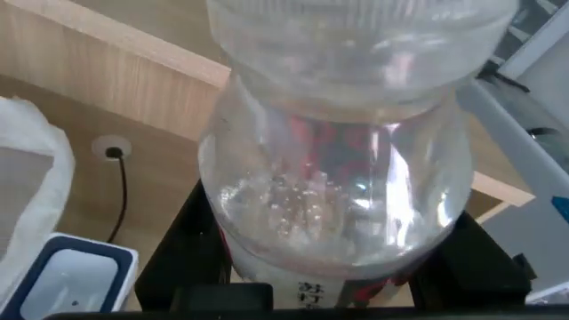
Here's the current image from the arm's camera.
Between the spot at pixel [16, 19] and the spot at pixel [1, 267], the one lying at greater depth is the spot at pixel [16, 19].
Comparing how far the spot at pixel [30, 124] and the spot at pixel [44, 98] are from the camera, the nearer is the spot at pixel [30, 124].
In this image, the depth of the spot at pixel [18, 52] is roughly 39.4 cm.
From the camera's viewpoint, the farther of the spot at pixel [59, 136] and the spot at pixel [31, 100] is the spot at pixel [31, 100].
In the real scene, the spot at pixel [59, 136] and the spot at pixel [18, 52] are separated by 16.6 cm, point to point.
